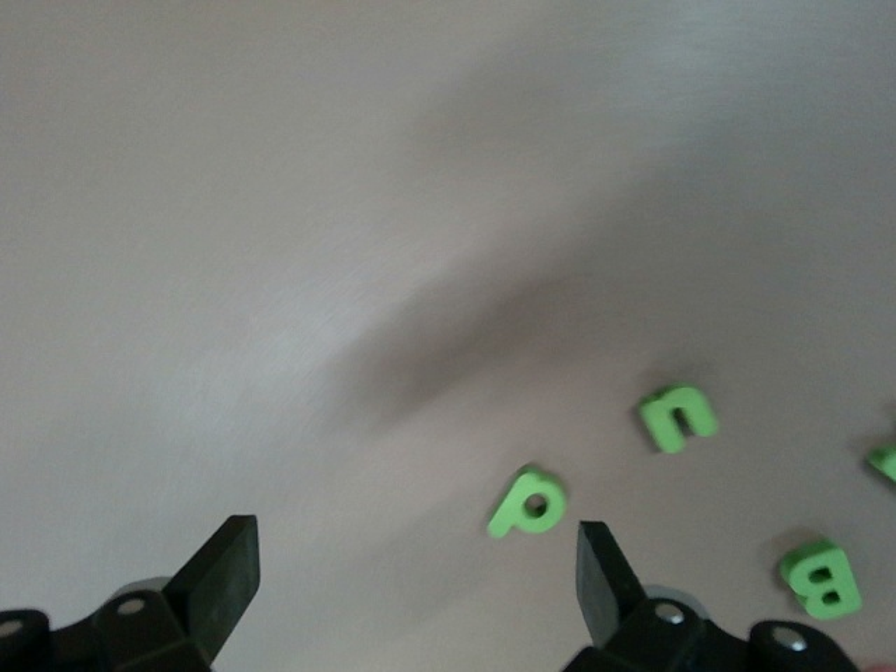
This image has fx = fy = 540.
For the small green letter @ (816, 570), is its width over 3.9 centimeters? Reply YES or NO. NO.
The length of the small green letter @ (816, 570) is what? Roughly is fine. 3 centimeters.
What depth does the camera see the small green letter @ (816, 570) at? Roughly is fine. 23 centimeters.
